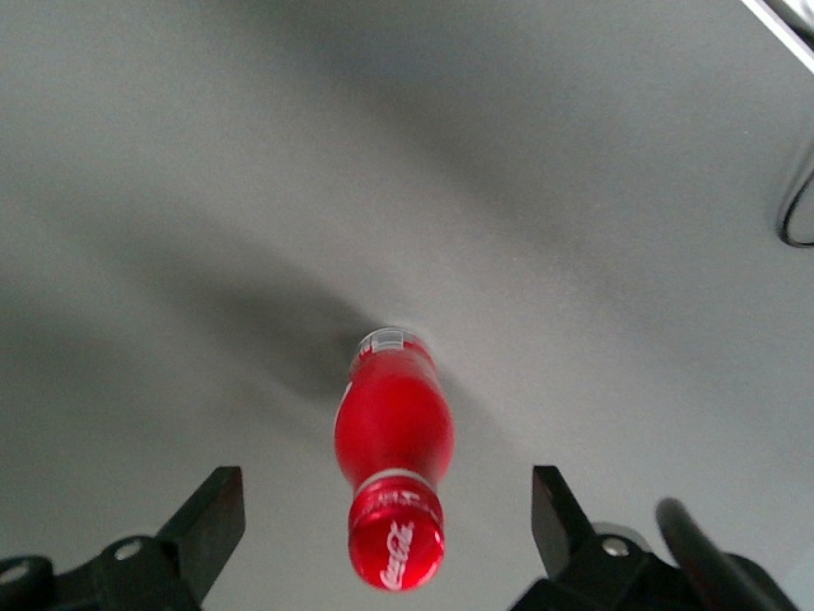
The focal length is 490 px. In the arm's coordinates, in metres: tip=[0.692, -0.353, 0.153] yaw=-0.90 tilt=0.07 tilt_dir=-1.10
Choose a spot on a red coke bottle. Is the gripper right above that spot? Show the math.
Red coke bottle: at (394, 438)
Where the gripper would land: (381, 474)
Gap right in the picture ~ 0.004 m
Gap up in the picture ~ 0.005 m
Picture right, in the arm's axes = (cos(yaw), sin(yaw)) = (cos(-0.90), sin(-0.90)) = (0.622, -0.783)
Picture up, in the arm's axes = (-sin(yaw), cos(yaw)) = (0.783, 0.622)
Move = gap right * picture right + gap up * picture up = 0.004 * (0.622, -0.783) + 0.005 * (0.783, 0.622) = (0.006, 0.000) m
Goal = tip + move = (0.692, -0.353) + (0.006, 0.000) = (0.698, -0.353) m
Length of the move = sqrt(0.006**2 + 0.000**2) = 0.006 m
Lined up (within 0.02 m)? 0.006 < 0.02, so yes
